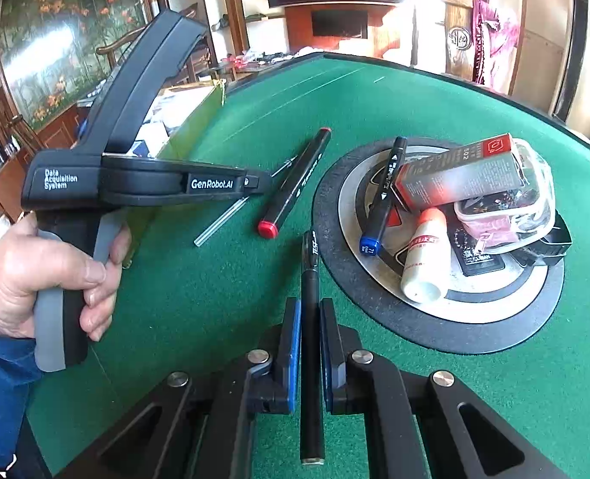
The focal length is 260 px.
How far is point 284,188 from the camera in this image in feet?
0.685

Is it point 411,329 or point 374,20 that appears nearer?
point 411,329

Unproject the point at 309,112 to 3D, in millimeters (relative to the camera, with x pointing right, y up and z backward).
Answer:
(18, 170, -324)

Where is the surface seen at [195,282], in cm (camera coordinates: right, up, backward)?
(-7.1, -3.0, -17.7)

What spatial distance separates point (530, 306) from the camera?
125 mm

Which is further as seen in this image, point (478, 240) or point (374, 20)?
point (374, 20)

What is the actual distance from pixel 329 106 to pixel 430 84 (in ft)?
0.773

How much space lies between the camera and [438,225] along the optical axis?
149mm

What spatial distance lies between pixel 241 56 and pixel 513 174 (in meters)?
2.850

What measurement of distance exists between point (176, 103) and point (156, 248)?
0.253 metres

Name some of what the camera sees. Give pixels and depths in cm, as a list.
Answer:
- black pen barrel [310, 281]: 13.3 cm
- round disc [484, 336]: 12.3 cm

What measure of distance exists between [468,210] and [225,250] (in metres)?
0.173

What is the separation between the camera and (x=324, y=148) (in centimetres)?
24.9

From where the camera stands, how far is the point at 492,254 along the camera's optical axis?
0.510 feet

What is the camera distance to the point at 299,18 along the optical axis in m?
1.768

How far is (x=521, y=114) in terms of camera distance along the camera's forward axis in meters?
0.310

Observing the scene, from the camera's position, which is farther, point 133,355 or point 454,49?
point 454,49

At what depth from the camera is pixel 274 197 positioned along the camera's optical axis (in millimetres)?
203
